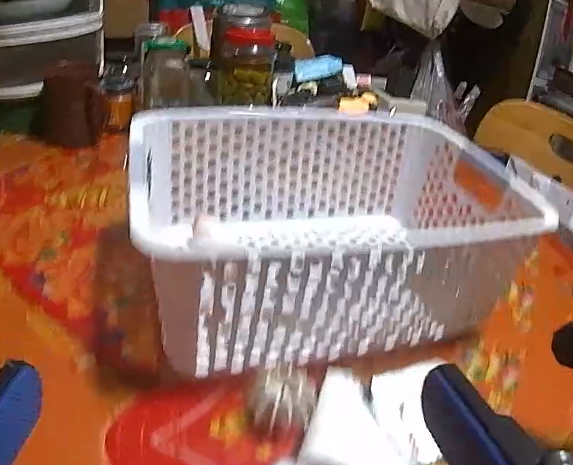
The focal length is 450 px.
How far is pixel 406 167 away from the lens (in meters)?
0.47

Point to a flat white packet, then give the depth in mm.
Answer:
[350,444], 243 mm

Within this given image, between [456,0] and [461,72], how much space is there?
23.9 cm

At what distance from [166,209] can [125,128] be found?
0.985ft

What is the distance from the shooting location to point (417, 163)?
0.47m

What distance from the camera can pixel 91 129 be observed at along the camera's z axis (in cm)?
58.3

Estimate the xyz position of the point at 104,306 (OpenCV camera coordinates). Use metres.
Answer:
(-0.147, 0.061, 0.342)

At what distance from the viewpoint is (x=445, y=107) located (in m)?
1.04

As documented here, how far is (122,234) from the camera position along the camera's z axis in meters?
0.43

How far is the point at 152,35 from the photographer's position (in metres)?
0.66

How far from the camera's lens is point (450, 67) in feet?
3.50

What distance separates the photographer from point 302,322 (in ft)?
0.89

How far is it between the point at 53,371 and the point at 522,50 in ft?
7.94

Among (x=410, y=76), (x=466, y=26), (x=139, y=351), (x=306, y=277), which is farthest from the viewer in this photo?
(x=466, y=26)

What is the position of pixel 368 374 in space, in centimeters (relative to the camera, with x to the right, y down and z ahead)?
(6.3, 10.6, 32.4)

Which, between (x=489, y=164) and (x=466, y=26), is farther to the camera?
(x=466, y=26)

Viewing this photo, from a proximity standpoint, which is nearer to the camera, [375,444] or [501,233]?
[375,444]

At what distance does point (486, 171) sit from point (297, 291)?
23.4 cm
